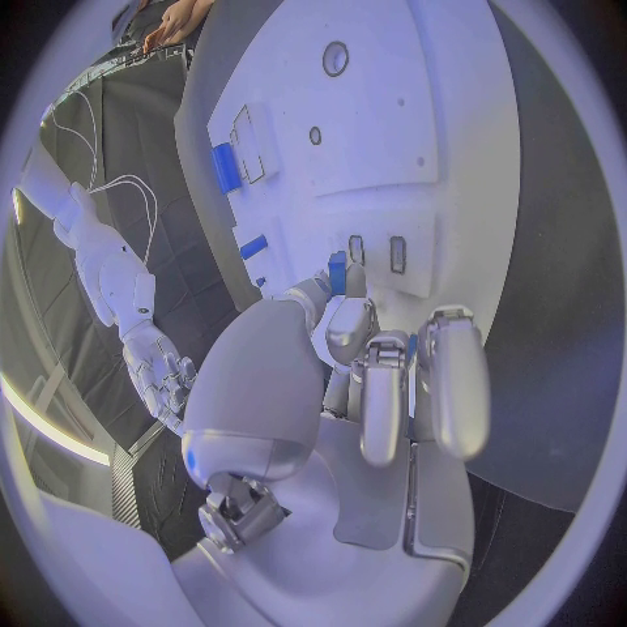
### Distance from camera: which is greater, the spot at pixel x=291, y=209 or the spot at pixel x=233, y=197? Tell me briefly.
It would be the spot at pixel x=233, y=197.

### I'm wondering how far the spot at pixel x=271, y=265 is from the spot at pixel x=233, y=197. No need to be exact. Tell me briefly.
Roughly 0.14 m in a straight line.

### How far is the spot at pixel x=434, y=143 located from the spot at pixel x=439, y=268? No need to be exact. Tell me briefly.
I get 0.07 m.

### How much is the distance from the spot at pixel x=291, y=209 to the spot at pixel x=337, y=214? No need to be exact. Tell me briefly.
Around 0.07 m, point to point.

